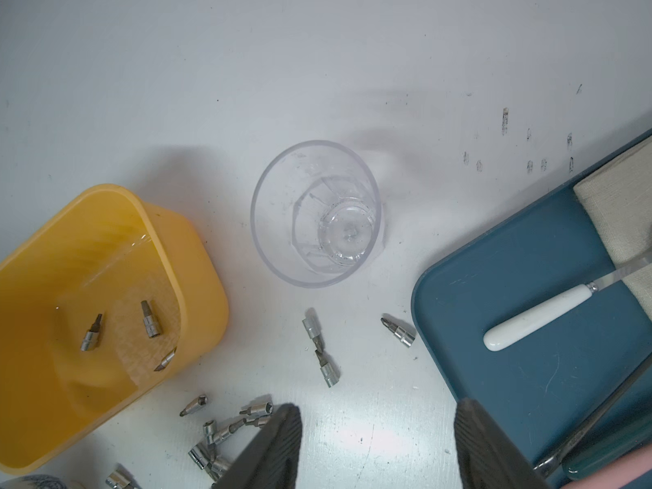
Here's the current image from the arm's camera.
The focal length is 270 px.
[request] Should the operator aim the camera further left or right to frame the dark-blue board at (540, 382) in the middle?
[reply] right
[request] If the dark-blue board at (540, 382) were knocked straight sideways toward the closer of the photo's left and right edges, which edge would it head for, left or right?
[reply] right
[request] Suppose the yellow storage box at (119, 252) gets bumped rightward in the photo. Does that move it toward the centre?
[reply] yes
